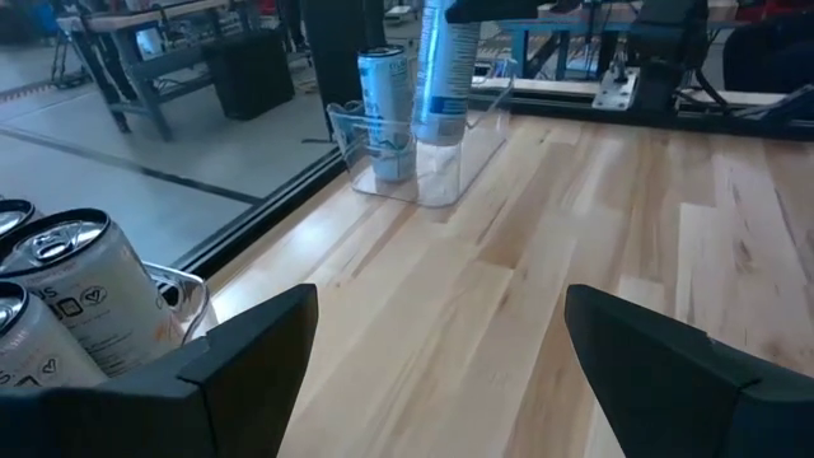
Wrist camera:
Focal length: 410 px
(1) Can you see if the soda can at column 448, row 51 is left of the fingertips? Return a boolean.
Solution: false
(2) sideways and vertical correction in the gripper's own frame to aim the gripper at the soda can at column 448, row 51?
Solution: 2.4 cm right; 8.3 cm up
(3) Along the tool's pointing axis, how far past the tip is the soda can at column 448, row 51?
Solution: 31.7 cm
